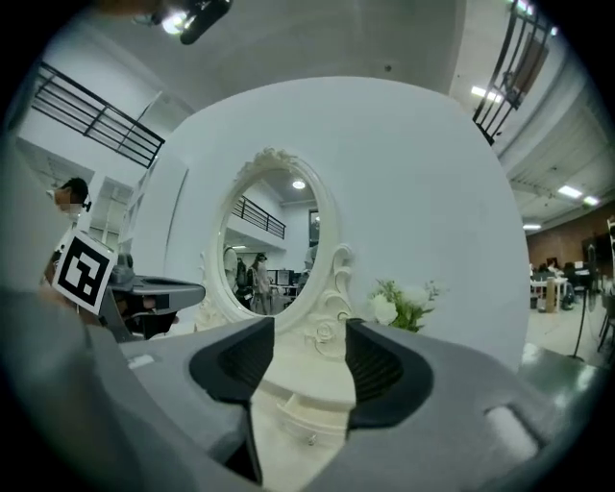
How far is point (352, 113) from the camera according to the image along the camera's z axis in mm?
511

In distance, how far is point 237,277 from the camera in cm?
55.3

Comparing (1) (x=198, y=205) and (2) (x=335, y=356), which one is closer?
(2) (x=335, y=356)

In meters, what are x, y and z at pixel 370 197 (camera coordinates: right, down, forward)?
(0.187, -0.145, 0.413)

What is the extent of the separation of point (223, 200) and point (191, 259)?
1.125 feet

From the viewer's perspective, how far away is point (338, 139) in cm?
49.2

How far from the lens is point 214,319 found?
18.69 inches

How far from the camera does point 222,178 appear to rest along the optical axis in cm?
65.5

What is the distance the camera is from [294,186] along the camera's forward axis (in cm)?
53.5

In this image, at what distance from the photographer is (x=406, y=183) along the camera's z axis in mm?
391

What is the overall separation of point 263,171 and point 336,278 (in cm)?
53.0

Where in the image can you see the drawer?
[309, 418]

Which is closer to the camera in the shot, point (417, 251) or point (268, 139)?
point (417, 251)

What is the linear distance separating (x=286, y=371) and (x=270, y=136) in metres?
0.920

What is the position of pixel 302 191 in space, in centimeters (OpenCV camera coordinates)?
(-2.7, -19.7, 51.8)

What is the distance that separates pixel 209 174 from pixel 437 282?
1.169 m

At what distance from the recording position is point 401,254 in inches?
14.07
